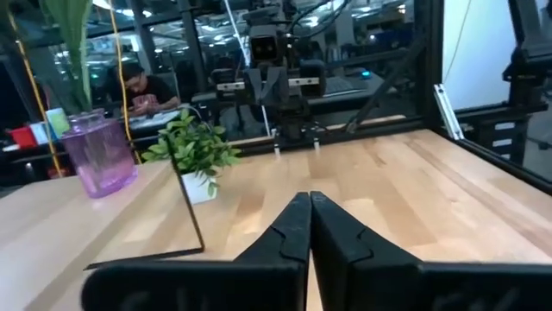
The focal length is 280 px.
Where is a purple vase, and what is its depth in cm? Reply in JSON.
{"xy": [95, 142], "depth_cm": 27.2}
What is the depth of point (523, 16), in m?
0.67
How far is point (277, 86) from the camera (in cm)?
44.2
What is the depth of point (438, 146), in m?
0.62
